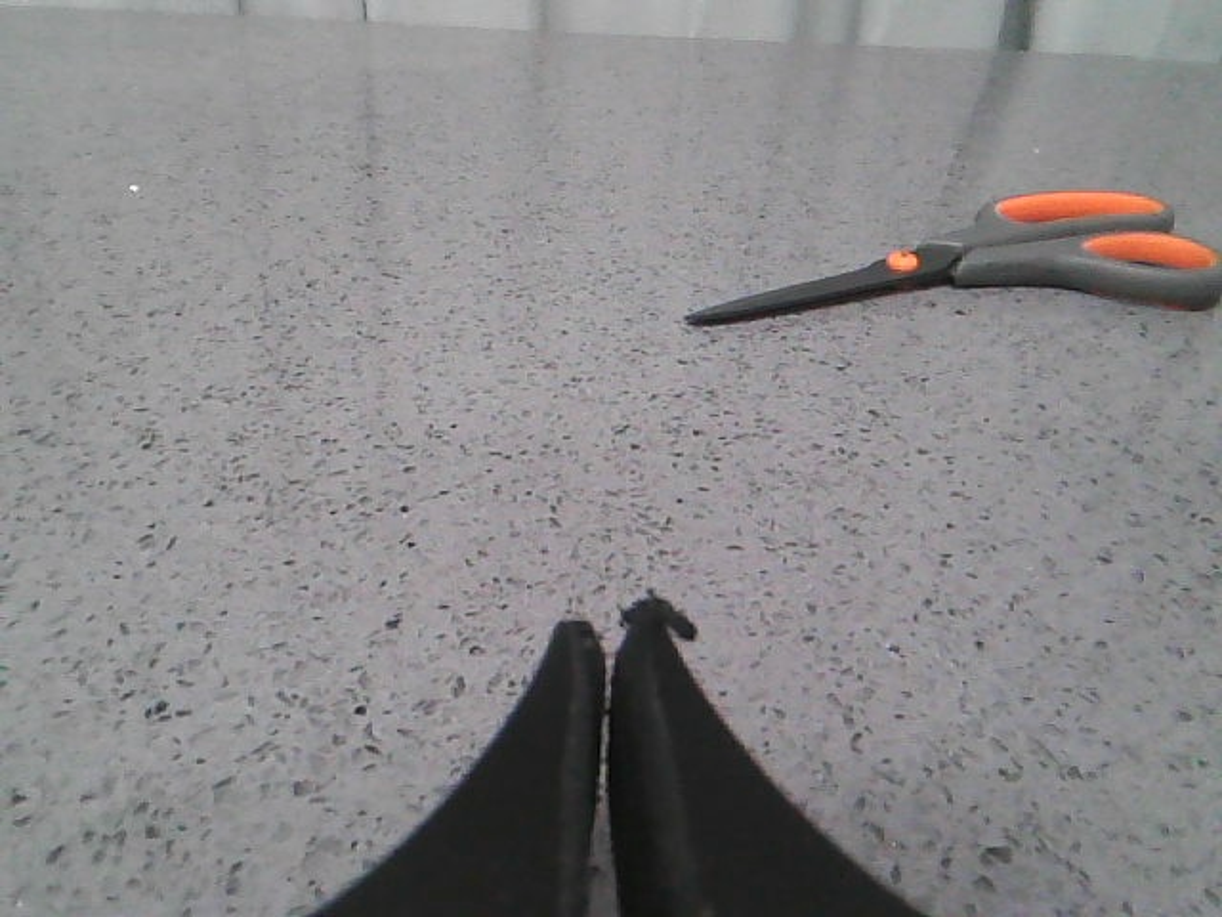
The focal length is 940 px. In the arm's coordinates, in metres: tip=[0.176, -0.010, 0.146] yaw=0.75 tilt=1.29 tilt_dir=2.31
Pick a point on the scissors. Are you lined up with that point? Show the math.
Scissors: pixel (1104, 243)
Going straight down, the gripper lands at: (592, 868)
Gap right in the picture ~ 0.168 m
Gap up in the picture ~ 0.215 m
Picture right, in the arm's axes = (cos(yaw), sin(yaw)) = (cos(0.75), sin(0.75)) = (0.732, 0.682)
Picture up, in the arm's axes = (-sin(yaw), cos(yaw)) = (-0.682, 0.732)
Move = gap right * picture right + gap up * picture up = 0.168 * (0.732, 0.682) + 0.215 * (-0.682, 0.732) = (-0.024, 0.272) m
Goal = tip + move = (0.176, -0.010) + (-0.024, 0.272) = (0.152, 0.262) m
Distance to move = sqrt((-0.024)**2 + 0.272**2) = 0.273 m
Lined up (within 0.02 m)? 0.273 >= 0.02, so no
